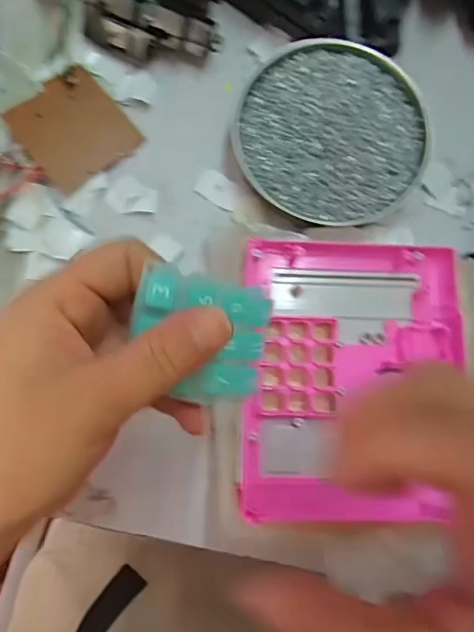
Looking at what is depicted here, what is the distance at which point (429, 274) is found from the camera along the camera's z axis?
295 millimetres

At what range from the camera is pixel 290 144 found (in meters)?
0.338

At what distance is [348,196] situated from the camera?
32.6cm

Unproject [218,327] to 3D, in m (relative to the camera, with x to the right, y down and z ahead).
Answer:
(-0.006, 0.004, 0.159)

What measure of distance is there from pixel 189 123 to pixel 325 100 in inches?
3.94

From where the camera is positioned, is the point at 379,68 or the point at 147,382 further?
the point at 379,68

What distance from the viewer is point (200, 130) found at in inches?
13.51

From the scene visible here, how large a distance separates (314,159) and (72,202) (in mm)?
174

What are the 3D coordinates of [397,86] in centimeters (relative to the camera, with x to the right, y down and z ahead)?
(11.7, -16.7, 34.0)

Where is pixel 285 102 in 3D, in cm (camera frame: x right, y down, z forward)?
(3.5, -15.4, 33.8)

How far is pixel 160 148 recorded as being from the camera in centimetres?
34.1

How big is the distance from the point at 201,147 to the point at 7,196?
13.9 cm

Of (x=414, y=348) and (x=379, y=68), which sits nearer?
(x=414, y=348)

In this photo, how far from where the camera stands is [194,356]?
0.521ft

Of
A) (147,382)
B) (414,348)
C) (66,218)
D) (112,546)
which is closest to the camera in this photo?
(147,382)

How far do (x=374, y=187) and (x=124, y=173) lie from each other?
0.176m

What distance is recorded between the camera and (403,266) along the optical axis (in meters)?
0.301

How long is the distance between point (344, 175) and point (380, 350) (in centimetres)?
12.7

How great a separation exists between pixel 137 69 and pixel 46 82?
0.066 m

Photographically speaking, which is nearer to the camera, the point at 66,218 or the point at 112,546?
the point at 66,218

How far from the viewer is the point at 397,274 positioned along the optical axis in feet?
0.988

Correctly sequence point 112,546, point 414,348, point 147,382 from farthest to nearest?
point 112,546, point 414,348, point 147,382

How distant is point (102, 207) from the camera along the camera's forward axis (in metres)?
0.329
